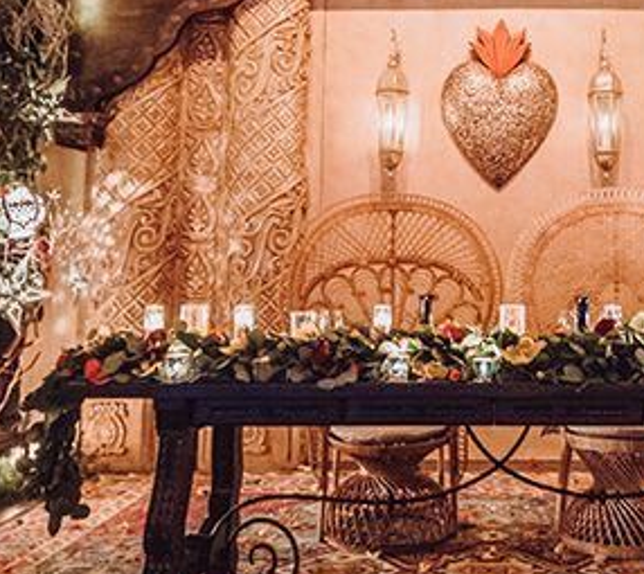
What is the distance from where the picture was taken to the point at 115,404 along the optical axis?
5.21m

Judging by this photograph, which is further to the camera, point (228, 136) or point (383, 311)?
point (228, 136)

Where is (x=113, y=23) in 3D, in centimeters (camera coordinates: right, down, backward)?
(-119, -153, -501)

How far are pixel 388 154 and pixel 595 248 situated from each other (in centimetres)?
141

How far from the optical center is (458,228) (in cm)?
462

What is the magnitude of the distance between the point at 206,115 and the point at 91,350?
2.46 m

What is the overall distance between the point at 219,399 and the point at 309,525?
1432 mm

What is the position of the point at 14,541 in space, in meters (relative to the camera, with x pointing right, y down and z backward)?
(-1.24, 1.02, -4.07)

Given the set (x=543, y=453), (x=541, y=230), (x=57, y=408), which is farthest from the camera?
(x=543, y=453)

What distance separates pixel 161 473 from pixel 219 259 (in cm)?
227

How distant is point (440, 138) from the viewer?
16.4 feet

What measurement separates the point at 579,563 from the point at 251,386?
1.53 m

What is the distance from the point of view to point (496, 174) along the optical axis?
4876 millimetres

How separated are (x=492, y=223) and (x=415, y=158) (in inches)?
23.9

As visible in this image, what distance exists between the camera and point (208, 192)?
16.5ft

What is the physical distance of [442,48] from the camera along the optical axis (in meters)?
4.94

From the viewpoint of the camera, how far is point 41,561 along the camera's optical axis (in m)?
3.77

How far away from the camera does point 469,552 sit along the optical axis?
139 inches

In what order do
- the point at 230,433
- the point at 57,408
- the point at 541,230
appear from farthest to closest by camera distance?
the point at 541,230
the point at 230,433
the point at 57,408

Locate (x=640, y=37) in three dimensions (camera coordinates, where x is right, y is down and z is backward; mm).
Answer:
(1902, -1490, -4706)

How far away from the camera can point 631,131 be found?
186 inches

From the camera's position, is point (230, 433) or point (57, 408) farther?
point (230, 433)

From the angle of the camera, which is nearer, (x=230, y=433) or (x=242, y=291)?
(x=230, y=433)
